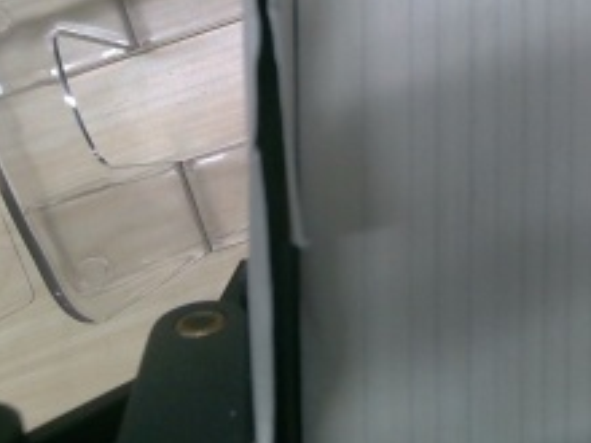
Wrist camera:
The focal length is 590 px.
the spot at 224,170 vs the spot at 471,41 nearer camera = the spot at 471,41
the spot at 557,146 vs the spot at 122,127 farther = the spot at 122,127
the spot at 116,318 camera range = 31.3 centimetres
